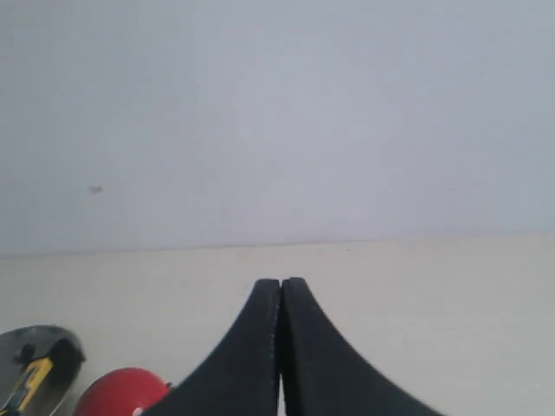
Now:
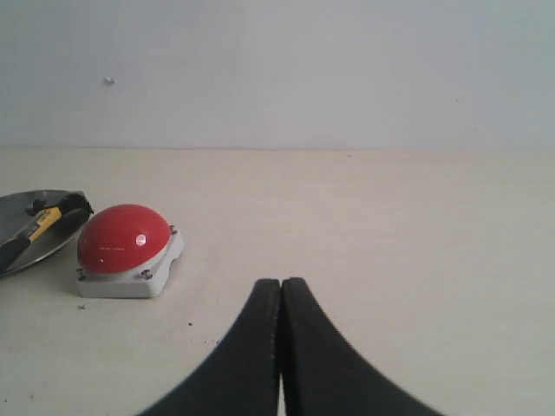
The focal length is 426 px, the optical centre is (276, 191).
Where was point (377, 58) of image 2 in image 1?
[368, 156]
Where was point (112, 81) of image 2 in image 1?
[98, 190]
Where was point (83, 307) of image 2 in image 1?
out of view
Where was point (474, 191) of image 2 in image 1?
[483, 294]
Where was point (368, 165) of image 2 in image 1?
[370, 261]
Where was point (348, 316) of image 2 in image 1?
out of view
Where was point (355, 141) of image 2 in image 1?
[354, 232]
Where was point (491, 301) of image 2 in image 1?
out of view
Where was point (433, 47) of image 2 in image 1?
[424, 144]
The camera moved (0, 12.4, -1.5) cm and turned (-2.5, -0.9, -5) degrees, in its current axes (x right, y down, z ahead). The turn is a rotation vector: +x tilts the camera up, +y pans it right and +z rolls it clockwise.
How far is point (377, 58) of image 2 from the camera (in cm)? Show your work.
Match in image 1: (368, 156)
Lens distortion: small
With the camera's turn undone = (368, 156) rotated by (2.5, 0.9, 5) degrees = (379, 146)
Shift in y = 146 − 58 = 88 px
Pixels from centre = 146 − 191 = -45 px
Depth = (focal length × move down − pixels from centre × move ahead) / shift = (426 × 12.4 − (-45) × (-1.5)) / 88 = (5282.4 − 67.5) / 88 = 5214.9 / 88 = 59.3 cm
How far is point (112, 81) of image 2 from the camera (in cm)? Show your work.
Match in image 1: (98, 190)
Lens distortion: small
With the camera's turn undone = (98, 190) rotated by (2.5, 0.9, 5) degrees = (107, 156)
Shift in y = 156 − 81 = 75 px
Pixels from centre = 156 − 191 = -35 px
Depth = (focal length × move down − pixels from centre × move ahead) / shift = (426 × 12.4 − (-35) × (-1.5)) / 75 = (5282.4 − 52.5) / 75 = 5229.9 / 75 = 69.7 cm
